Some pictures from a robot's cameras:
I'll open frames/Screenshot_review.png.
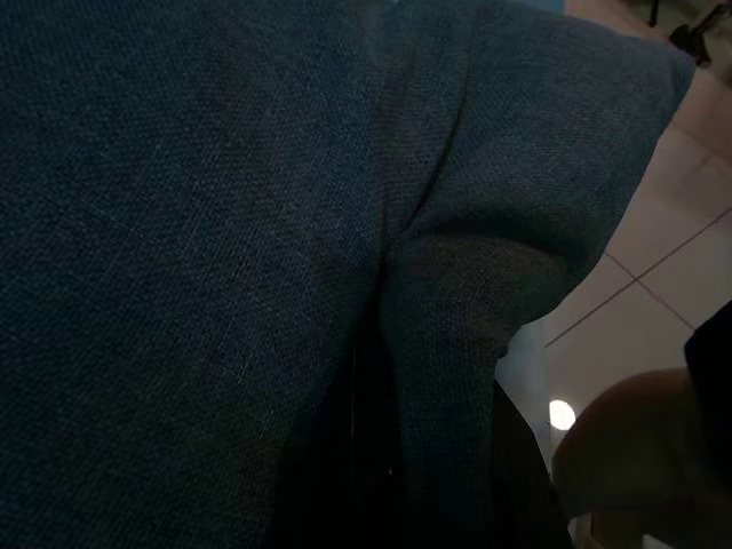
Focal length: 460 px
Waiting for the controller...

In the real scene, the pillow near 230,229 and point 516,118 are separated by 5.8 centimeters, point to point.
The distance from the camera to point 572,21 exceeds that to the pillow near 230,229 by 3.5 centimeters.
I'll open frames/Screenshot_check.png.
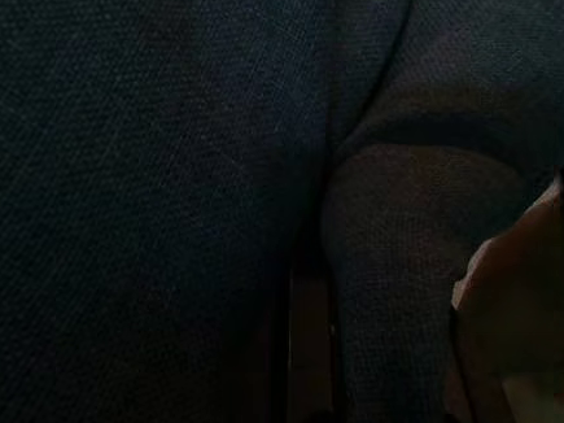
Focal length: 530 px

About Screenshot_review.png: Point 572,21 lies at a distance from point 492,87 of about 2.8 centimeters.
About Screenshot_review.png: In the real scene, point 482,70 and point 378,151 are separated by 3.2 centimeters, point to point.
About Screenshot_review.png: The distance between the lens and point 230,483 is 6.3 centimeters.
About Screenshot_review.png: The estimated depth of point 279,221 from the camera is 7.0 centimeters.
